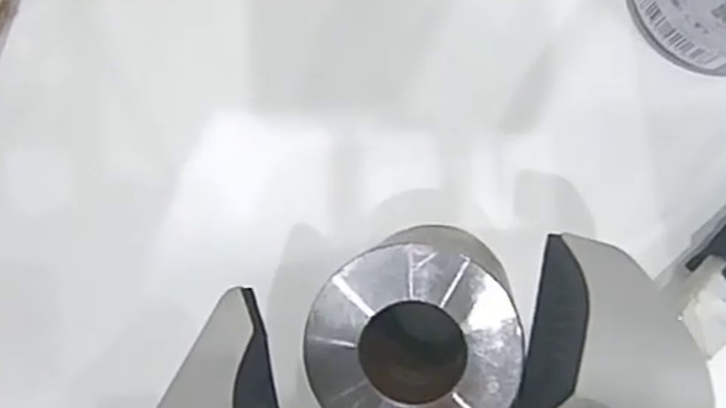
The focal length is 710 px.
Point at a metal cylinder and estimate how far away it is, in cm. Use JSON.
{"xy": [411, 356], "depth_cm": 12.0}
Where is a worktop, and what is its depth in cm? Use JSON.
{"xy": [94, 224], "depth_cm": 17.4}
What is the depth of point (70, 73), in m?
0.17
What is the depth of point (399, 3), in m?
0.16
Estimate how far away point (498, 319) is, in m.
0.12
